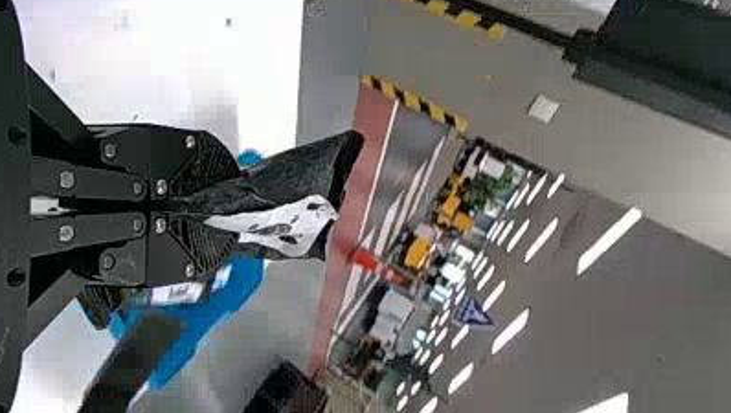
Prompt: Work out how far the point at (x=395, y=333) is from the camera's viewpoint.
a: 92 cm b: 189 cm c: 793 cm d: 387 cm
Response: c

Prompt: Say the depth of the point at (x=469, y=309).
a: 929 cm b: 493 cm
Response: b

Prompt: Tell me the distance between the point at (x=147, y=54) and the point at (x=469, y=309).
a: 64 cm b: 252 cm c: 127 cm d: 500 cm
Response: d

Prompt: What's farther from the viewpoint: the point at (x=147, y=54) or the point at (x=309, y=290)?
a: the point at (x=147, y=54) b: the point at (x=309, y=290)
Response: b

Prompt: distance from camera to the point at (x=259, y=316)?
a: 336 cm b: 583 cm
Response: a

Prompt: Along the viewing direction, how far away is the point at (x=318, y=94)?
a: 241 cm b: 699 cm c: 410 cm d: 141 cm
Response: a

